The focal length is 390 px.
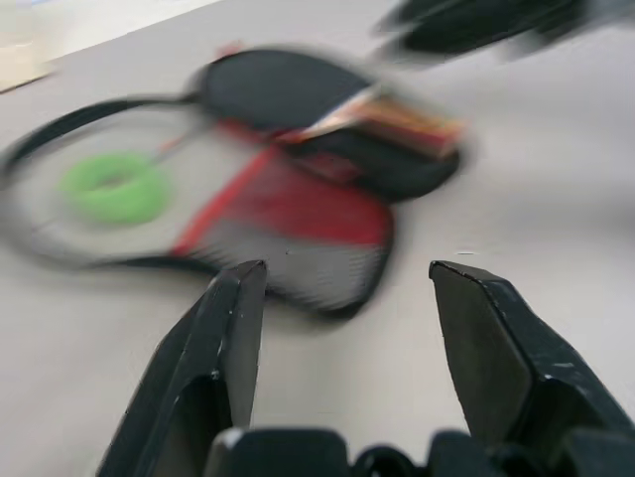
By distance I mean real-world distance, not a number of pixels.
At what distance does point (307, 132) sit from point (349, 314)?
0.155 meters

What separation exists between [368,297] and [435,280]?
10.9cm

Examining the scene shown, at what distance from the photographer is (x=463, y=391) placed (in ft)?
0.271

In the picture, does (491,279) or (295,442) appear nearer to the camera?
(295,442)

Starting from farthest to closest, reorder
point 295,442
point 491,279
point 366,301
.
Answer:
1. point 366,301
2. point 491,279
3. point 295,442

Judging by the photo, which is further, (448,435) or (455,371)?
(455,371)

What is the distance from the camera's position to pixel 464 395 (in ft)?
0.271

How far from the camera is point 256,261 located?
0.326ft

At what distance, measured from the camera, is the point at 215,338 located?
0.216ft

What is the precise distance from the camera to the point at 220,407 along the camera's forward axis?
0.063 m

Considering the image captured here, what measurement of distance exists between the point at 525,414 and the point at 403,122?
28.3cm

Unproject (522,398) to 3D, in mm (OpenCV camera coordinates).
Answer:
(33, 25, 62)

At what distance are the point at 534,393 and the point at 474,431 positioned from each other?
0.021 metres

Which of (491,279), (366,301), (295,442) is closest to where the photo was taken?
(295,442)

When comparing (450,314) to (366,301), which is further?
(366,301)

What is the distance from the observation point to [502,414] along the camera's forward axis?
2.65 inches

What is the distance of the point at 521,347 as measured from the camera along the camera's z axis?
0.064 m

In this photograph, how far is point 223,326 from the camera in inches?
2.68

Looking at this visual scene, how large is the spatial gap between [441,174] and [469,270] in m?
0.213

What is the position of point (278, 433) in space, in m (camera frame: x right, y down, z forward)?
(-0.006, 0.028, 0.057)

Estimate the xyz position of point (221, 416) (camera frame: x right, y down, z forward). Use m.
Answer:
(-0.016, 0.029, 0.064)

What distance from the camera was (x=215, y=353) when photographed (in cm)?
6.3

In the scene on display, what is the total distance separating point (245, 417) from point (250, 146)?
24.7cm
